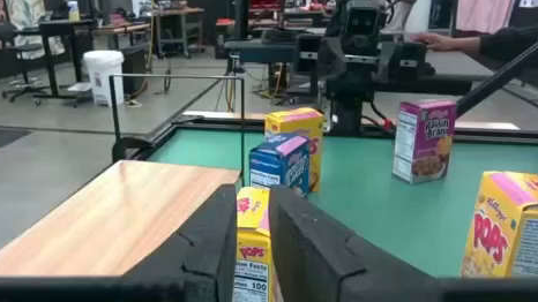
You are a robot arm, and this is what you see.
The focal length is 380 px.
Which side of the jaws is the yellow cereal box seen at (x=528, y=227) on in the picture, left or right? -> right
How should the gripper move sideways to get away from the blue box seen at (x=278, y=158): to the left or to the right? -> left
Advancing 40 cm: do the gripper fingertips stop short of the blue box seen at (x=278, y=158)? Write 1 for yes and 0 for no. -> 0
